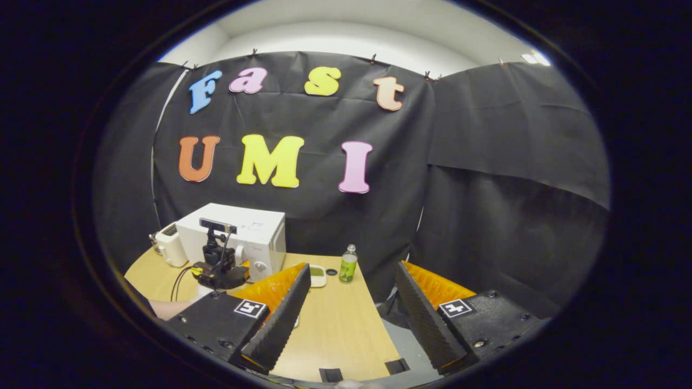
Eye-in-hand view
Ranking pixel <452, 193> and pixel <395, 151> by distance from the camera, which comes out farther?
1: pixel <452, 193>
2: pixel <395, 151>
2

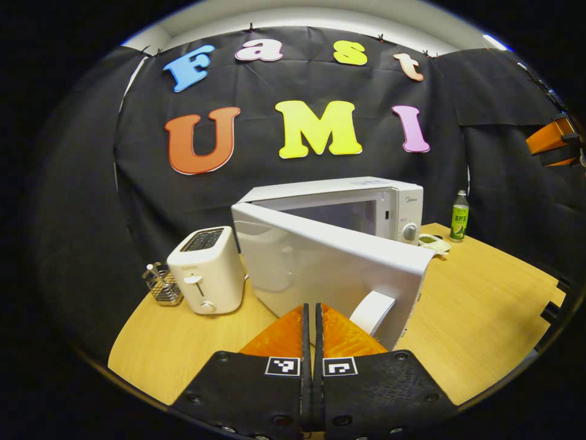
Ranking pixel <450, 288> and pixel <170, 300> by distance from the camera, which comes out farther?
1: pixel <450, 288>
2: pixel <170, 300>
2

